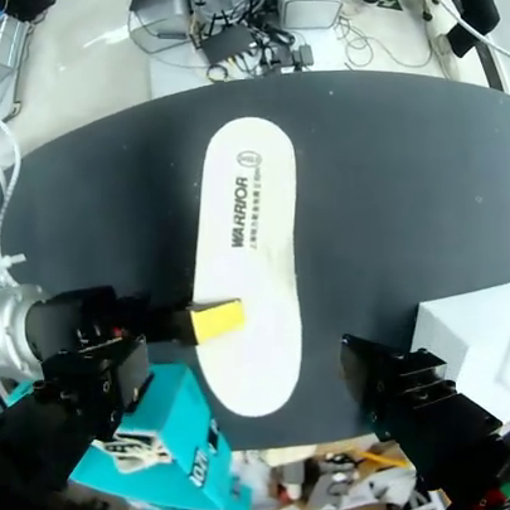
Operator: For a 20 cm opening, is the insole at column 249, row 255 narrow enough?
[A] No [B] Yes
Robot: [B] Yes
Operator: Range to the insole at column 249, row 255?
[A] 82.0 cm [B] 39.5 cm [C] 19.0 cm
Robot: [C] 19.0 cm
